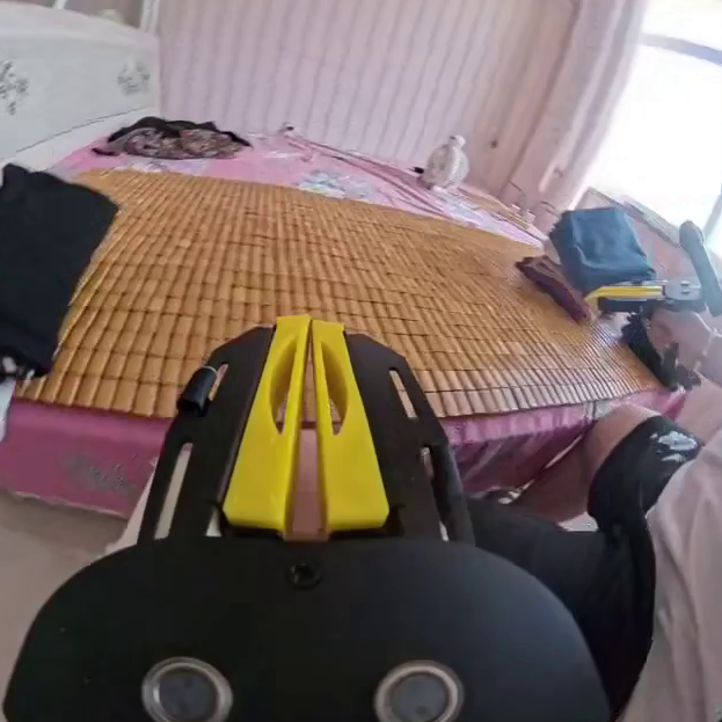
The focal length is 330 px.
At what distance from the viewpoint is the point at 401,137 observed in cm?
191.0

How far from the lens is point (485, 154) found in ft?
6.89

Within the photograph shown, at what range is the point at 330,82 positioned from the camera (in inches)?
61.42

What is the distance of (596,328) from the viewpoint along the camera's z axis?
0.87 metres

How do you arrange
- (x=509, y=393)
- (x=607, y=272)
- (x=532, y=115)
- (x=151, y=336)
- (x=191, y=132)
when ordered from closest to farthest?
(x=151, y=336) → (x=509, y=393) → (x=607, y=272) → (x=191, y=132) → (x=532, y=115)

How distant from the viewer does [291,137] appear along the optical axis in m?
1.69

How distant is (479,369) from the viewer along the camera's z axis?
1.749ft

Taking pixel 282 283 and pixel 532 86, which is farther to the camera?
pixel 532 86

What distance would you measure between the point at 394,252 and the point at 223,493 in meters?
0.78

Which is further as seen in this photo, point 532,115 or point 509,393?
point 532,115

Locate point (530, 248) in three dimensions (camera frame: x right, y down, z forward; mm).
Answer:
(755, -464, 1284)

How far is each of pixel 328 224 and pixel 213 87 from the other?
164.7cm

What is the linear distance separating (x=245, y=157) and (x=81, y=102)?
2.340ft

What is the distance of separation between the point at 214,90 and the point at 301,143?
0.69 meters

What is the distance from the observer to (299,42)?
1324 mm

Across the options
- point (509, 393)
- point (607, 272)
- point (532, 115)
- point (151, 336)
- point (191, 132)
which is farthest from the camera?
point (532, 115)

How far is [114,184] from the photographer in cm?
64.4

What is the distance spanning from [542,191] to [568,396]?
2120 millimetres

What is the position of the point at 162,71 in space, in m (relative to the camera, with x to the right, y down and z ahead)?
(-1.162, -1.744, 1.217)

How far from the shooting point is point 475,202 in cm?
164.5

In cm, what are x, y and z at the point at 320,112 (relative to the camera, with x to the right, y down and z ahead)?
(-21.7, -157.5, 169.1)

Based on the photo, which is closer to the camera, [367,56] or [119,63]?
[119,63]

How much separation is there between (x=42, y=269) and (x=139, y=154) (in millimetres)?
977
